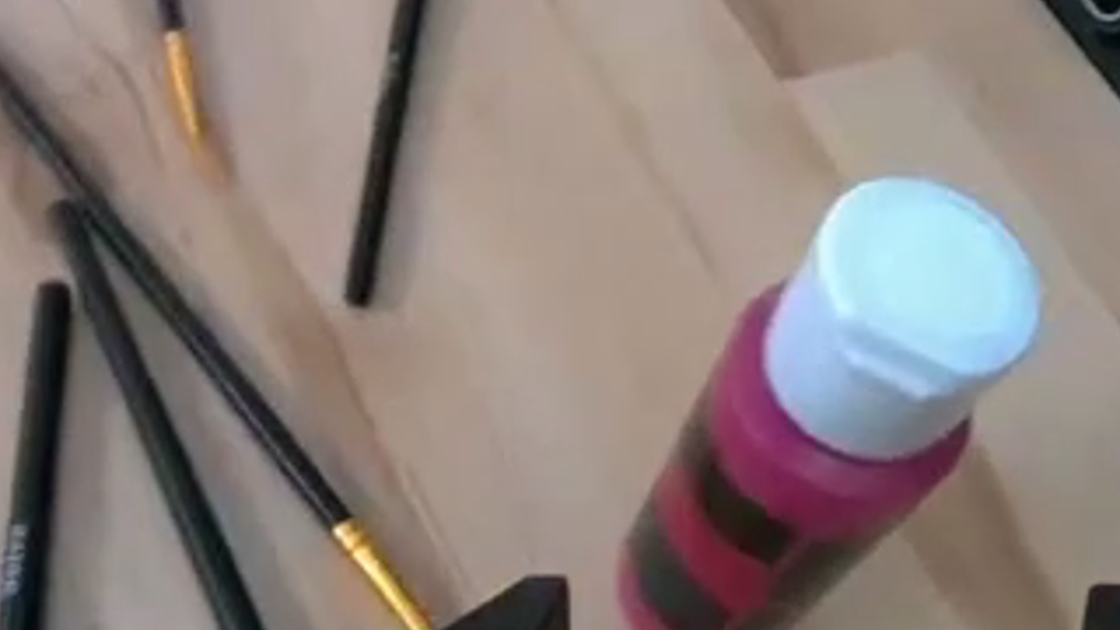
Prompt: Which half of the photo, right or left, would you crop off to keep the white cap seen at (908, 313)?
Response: left

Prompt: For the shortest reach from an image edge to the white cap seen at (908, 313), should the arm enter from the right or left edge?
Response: right

